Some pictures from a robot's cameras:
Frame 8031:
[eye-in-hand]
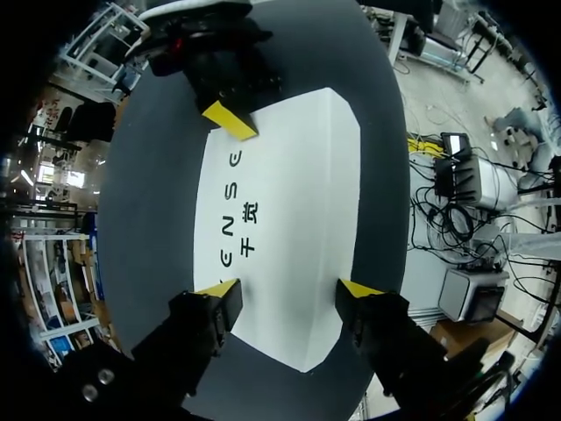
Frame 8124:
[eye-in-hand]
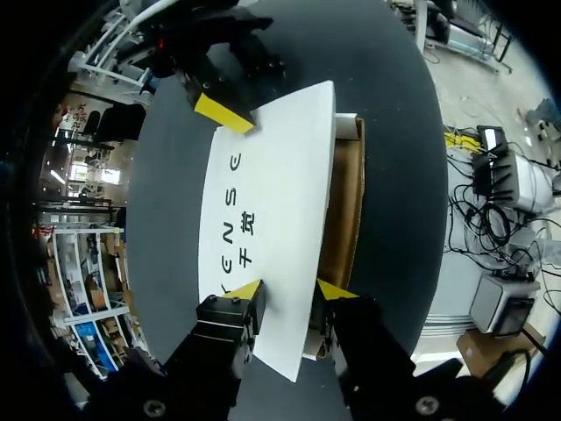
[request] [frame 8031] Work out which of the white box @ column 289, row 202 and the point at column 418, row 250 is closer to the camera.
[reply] white box @ column 289, row 202
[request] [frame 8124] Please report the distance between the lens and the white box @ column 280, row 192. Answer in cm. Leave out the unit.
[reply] 11.2
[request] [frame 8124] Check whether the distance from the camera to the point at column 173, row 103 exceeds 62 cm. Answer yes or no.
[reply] no
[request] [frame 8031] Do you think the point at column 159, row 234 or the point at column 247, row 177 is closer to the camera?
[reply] point at column 247, row 177
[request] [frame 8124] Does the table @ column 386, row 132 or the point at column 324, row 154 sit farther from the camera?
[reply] table @ column 386, row 132
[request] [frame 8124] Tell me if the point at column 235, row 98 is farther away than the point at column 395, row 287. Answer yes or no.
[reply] no
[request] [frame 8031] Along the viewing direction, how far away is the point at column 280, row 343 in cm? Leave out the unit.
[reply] 10.7
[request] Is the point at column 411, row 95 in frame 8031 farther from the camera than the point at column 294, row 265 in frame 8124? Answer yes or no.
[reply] yes
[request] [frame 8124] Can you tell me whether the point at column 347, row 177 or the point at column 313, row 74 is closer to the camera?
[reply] point at column 347, row 177
